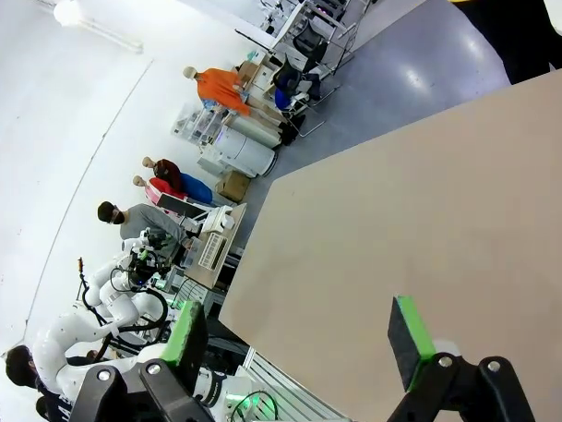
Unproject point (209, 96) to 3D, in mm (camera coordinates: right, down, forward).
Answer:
(-905, -1457, 4036)

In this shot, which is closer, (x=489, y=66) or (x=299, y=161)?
(x=489, y=66)

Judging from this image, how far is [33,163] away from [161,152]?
6.165 ft

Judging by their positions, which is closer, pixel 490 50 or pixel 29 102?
pixel 490 50

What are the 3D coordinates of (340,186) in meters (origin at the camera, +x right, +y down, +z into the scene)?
(0.153, -0.062, 0.857)

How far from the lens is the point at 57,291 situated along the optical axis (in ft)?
12.55

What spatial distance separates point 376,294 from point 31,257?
4.76 metres

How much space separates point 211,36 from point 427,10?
2.85m

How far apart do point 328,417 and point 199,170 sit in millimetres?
4336

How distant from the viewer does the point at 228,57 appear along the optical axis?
4.45 m

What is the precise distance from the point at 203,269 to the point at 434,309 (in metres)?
2.03

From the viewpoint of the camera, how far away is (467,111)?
550 millimetres

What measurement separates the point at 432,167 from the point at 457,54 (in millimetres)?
2051

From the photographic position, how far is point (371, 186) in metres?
0.73

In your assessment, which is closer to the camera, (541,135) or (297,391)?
(541,135)

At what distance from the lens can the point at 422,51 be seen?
2.47 m

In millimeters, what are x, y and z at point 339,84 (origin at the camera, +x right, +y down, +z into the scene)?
(697, -1527, 3809)

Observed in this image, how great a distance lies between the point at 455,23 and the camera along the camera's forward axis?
218.4cm

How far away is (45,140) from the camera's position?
370.1 centimetres

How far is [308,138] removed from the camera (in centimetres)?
386.1

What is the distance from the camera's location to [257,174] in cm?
488.0

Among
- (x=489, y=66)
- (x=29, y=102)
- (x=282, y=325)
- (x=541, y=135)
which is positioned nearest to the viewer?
(x=541, y=135)

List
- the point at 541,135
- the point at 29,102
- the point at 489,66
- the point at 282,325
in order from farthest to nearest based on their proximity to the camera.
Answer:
1. the point at 29,102
2. the point at 489,66
3. the point at 282,325
4. the point at 541,135
